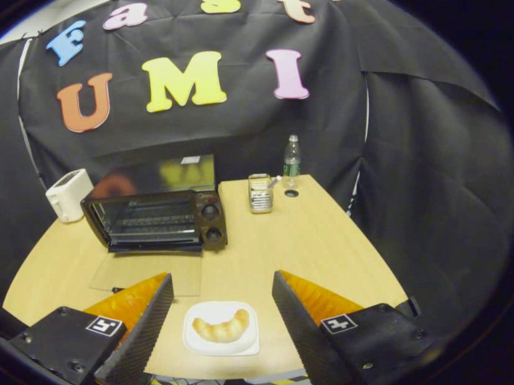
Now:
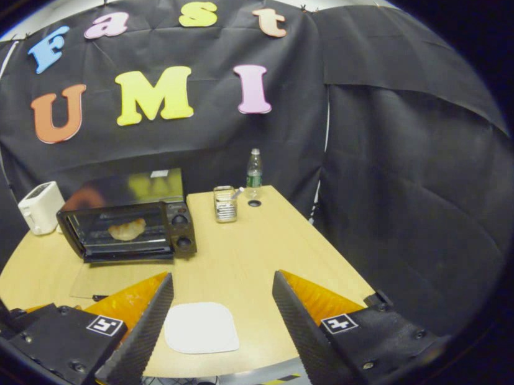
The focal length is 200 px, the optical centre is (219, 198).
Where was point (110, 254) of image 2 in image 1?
[136, 244]
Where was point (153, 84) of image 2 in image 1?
[182, 69]
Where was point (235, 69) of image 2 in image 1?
[267, 53]
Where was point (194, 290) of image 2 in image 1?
[220, 286]
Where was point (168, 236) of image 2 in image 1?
[197, 226]
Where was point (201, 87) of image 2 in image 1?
[233, 72]
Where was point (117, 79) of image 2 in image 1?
[143, 66]
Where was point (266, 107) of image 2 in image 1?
[303, 93]
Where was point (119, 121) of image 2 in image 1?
[149, 107]
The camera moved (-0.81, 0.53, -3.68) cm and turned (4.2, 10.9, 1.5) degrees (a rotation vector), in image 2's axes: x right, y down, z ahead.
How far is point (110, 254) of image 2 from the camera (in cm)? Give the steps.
In image 1: (136, 244)
Lens distortion: too large to triangulate
Estimated depth ≈ 46.5 cm
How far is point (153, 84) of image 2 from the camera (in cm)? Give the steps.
In image 1: (182, 69)
Lens distortion: too large to triangulate
Estimated depth ≈ 70.2 cm
